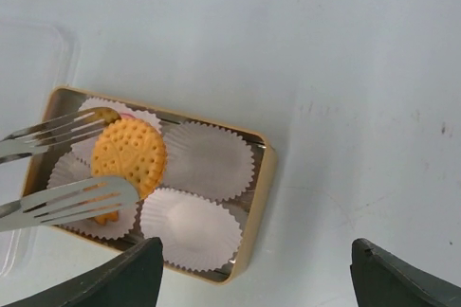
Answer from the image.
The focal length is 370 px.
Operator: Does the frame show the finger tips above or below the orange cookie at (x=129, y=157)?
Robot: below
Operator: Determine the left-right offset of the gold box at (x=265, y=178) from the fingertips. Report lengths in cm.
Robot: right: 0.6
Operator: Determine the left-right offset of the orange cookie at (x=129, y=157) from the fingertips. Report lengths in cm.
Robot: left: 7.2
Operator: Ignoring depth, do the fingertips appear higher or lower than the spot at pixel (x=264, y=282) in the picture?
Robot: higher
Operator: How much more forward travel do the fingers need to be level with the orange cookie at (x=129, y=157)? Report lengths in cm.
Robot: 7.2
